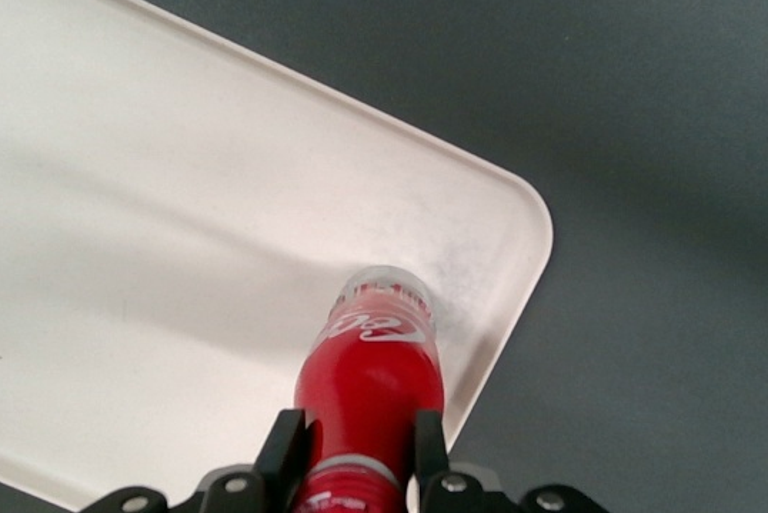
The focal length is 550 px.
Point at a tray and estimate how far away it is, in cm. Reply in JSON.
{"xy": [156, 205], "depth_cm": 28.4}
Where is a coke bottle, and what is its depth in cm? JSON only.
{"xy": [371, 366], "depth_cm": 16.4}
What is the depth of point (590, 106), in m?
0.28
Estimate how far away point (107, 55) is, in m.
0.27
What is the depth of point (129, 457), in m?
0.31
